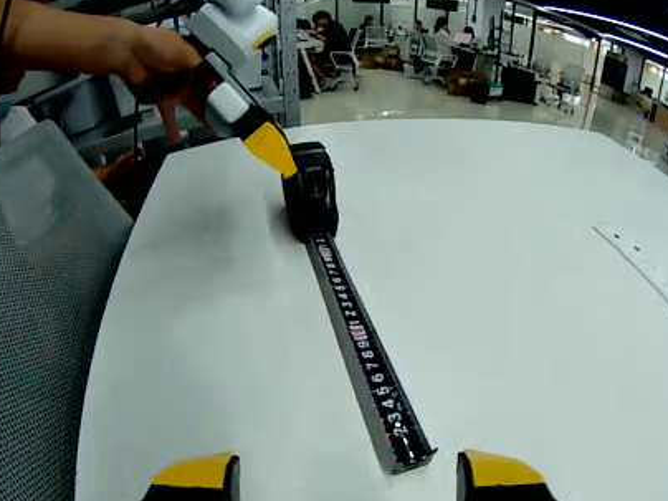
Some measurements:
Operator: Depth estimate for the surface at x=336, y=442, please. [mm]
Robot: 184 millimetres or so.
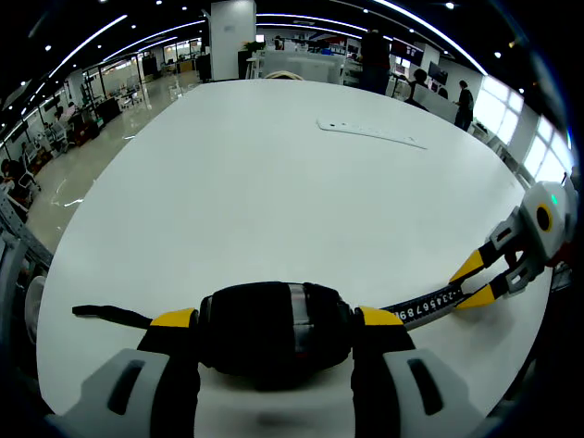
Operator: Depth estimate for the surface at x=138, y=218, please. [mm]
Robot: 188 millimetres or so.
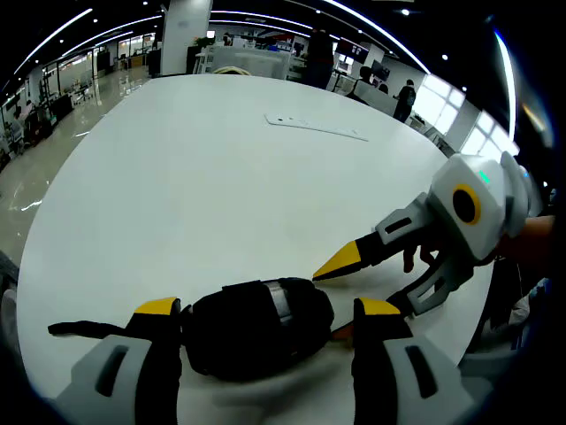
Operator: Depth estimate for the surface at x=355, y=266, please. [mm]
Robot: 149 millimetres or so.
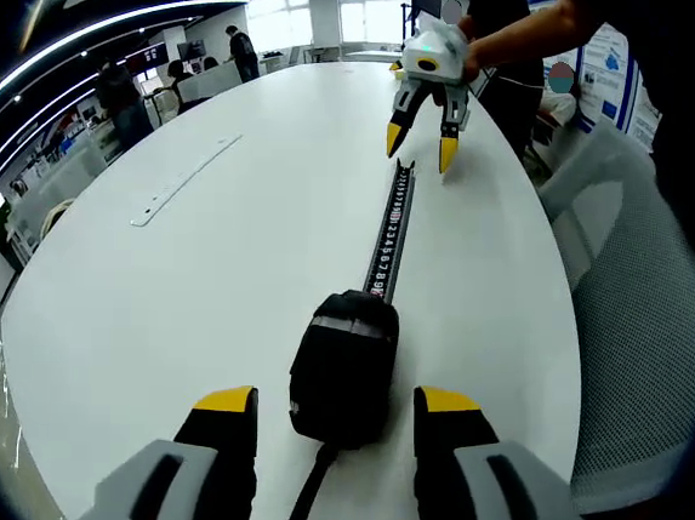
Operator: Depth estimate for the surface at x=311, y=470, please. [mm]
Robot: 125 millimetres or so.
